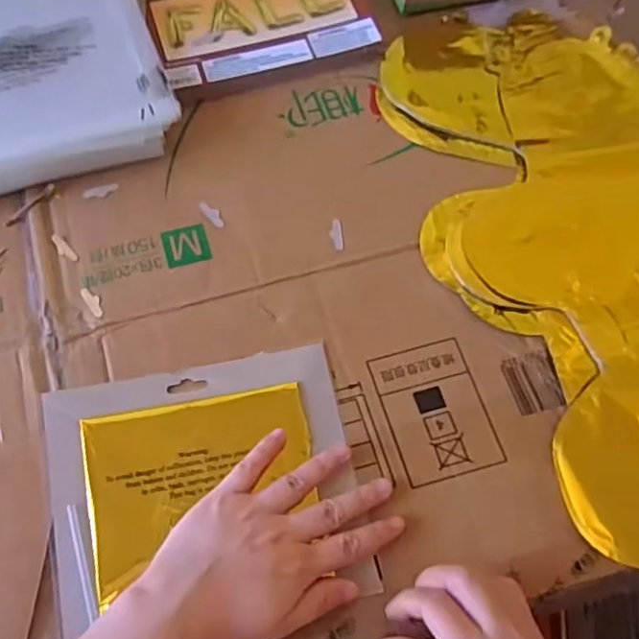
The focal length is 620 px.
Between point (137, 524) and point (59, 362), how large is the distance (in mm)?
128

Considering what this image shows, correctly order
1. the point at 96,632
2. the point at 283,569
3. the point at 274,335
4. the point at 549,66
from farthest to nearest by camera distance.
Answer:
1. the point at 549,66
2. the point at 274,335
3. the point at 283,569
4. the point at 96,632

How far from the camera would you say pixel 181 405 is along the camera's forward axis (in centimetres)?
40.3

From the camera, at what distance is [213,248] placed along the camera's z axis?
0.465 m

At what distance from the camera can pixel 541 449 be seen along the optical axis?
41.7cm

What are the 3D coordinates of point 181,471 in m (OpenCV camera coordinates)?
(-0.091, 0.099, 0.389)

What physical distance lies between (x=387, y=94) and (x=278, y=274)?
0.195 metres

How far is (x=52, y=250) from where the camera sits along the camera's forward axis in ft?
1.492

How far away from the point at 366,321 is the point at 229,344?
0.098m

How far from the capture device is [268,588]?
0.339m

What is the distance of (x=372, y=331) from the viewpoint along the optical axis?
1.459ft

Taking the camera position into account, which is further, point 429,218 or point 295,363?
point 429,218

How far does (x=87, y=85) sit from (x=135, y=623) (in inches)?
15.99

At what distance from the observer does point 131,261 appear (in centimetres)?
45.6

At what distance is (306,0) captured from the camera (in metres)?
0.573

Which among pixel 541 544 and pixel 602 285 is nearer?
pixel 541 544

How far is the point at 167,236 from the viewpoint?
466 millimetres

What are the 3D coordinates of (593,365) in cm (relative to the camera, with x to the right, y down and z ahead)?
(18.1, 3.3, 44.5)

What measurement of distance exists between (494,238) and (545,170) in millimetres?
76

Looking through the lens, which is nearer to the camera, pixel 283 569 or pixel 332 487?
pixel 283 569

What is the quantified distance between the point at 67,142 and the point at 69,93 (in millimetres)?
45

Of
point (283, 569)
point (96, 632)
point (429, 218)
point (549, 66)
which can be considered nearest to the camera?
point (96, 632)

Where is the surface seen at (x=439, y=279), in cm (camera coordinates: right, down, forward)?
(8.2, -2.7, 46.4)
